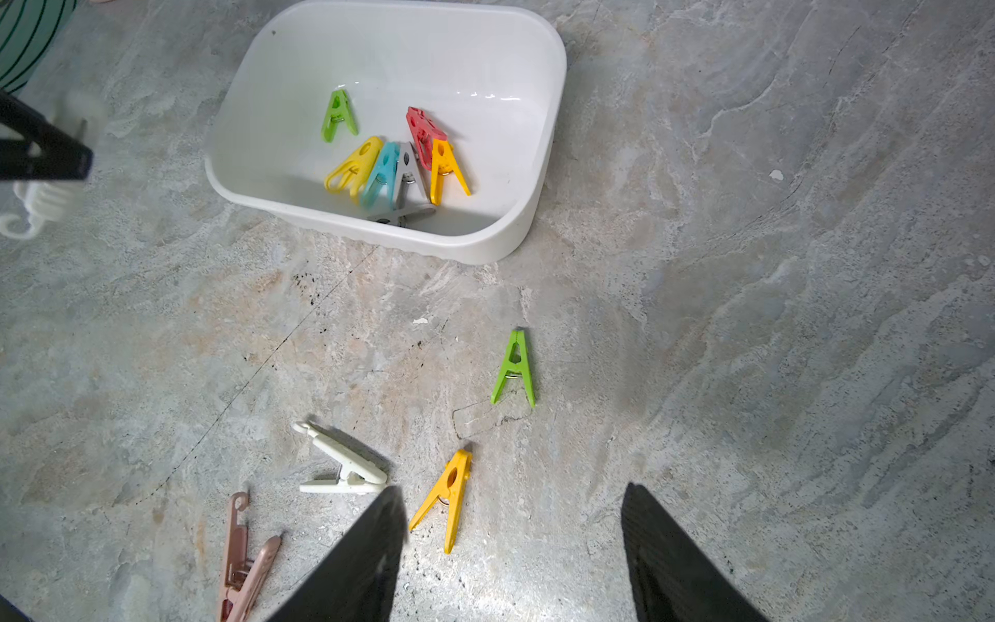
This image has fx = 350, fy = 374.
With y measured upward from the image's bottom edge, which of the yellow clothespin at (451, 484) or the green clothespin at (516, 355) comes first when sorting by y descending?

the green clothespin

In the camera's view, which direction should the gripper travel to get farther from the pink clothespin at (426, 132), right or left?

right

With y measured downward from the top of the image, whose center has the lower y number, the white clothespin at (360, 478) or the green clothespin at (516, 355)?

the green clothespin

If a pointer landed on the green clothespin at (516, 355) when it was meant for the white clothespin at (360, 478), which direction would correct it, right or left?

left

